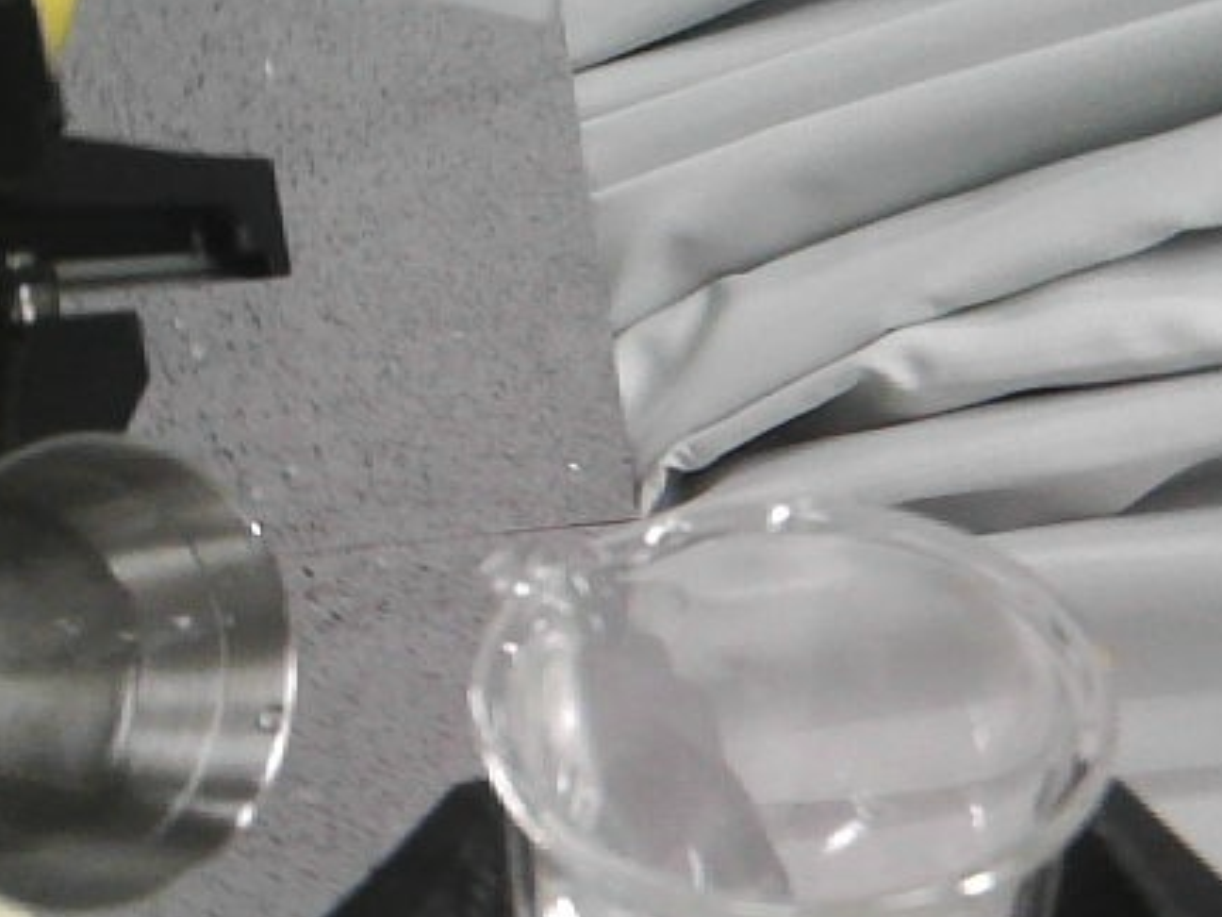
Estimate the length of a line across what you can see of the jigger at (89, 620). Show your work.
Real span ≈ 4.5 cm
Edge pixels: (89, 437), (89, 907)
Span in the image = 907 − 437 = 470 px
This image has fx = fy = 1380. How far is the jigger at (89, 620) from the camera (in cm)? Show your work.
Depth = focal length × real span ÷ span in the image = 1380 × 4.5 ÷ 470 = 13.2 cm
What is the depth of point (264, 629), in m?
0.15
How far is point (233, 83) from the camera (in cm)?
42.2
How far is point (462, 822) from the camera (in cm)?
10.4
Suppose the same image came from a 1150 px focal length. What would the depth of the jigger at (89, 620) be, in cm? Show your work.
Depth = focal length × real span ÷ span in the image = 1150 × 4.5 ÷ 470 = 11.0 cm
